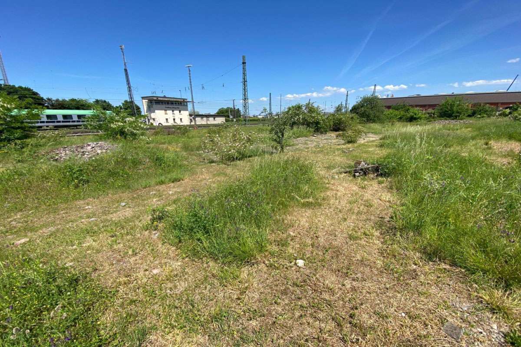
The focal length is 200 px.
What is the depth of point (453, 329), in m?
1.588
